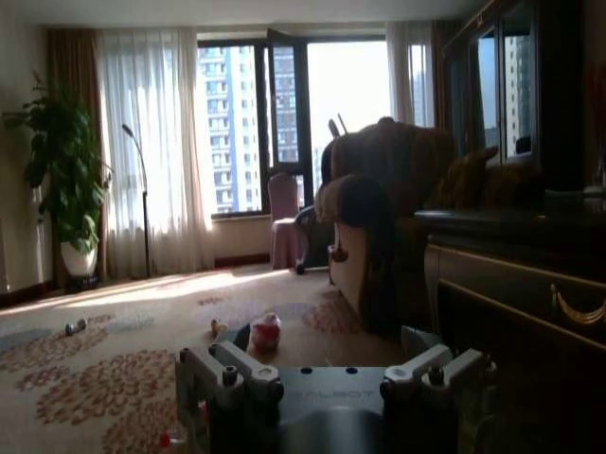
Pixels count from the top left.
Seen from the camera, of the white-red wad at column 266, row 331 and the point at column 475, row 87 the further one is the point at column 475, row 87.
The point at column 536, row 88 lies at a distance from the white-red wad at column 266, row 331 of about 2.68 metres.
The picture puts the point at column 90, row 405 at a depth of 1.22 metres.
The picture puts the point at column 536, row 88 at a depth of 2.55 metres.
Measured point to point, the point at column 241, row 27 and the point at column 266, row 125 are 0.97 metres apart.
